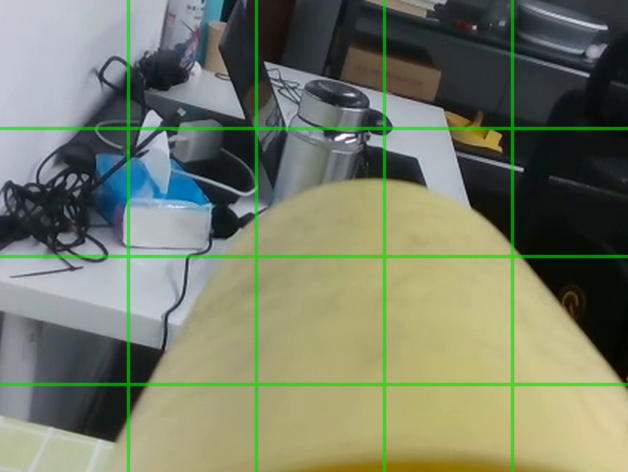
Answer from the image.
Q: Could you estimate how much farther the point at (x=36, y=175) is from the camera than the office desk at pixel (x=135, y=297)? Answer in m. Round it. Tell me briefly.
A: Looks like 0.18 meters.
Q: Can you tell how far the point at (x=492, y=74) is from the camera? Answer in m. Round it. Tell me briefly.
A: Looks like 2.40 meters.
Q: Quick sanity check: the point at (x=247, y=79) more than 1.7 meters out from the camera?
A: No.
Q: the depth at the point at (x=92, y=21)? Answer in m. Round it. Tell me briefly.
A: Somewhere near 1.17 meters.
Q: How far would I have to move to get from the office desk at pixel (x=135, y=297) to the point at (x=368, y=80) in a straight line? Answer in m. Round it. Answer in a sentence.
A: My estimate is 1.38 meters.
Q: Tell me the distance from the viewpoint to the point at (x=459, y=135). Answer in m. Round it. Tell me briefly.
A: About 2.17 meters.
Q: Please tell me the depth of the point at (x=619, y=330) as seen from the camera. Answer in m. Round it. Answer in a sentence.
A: It's about 1.18 meters away.
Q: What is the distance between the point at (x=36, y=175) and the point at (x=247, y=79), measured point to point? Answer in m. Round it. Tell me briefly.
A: Best guess: 0.30 meters.
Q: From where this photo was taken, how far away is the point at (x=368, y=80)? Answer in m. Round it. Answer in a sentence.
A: Its depth is about 2.17 meters.
